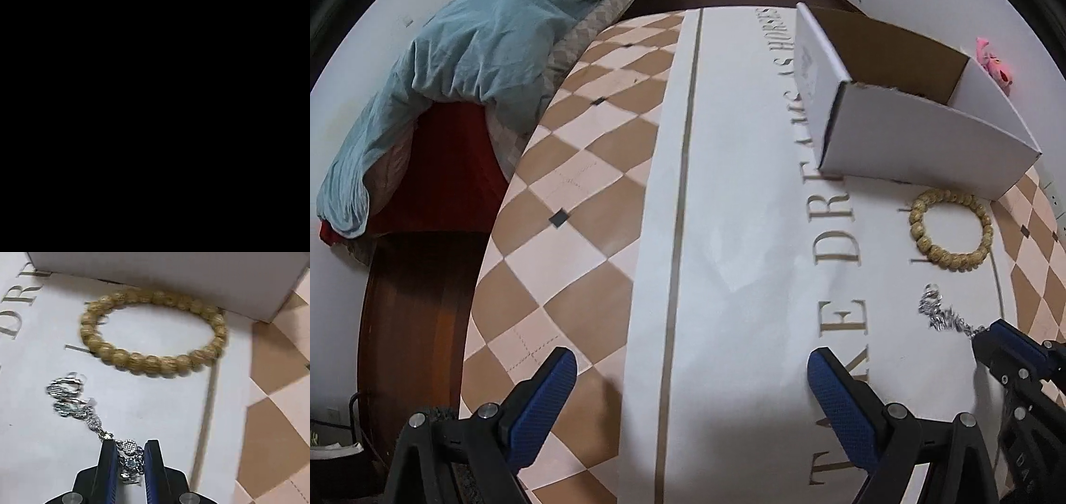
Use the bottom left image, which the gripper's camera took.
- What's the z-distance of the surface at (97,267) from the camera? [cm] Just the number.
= 16.2
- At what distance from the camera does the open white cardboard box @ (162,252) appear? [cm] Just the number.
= 14.0
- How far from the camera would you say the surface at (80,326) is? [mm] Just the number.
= 156
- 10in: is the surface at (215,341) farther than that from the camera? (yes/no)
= no
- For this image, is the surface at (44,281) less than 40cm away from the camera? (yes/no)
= yes
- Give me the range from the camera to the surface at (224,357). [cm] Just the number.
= 15.6
